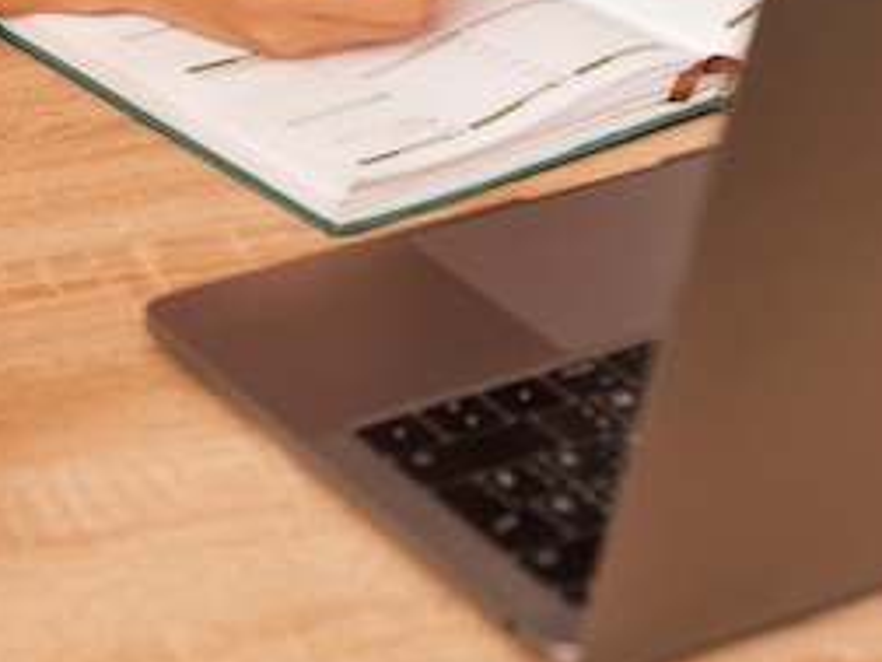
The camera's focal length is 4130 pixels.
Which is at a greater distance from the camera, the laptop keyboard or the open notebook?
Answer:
the open notebook
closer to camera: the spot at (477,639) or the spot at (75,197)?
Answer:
the spot at (477,639)
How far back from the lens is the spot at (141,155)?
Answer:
about 129.3cm
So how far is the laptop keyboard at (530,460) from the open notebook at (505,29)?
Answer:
about 30.2cm
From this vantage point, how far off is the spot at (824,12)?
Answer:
about 92.0cm
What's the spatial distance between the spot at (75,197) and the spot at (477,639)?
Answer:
about 26.5cm
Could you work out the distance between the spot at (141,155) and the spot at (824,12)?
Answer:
about 40.8cm
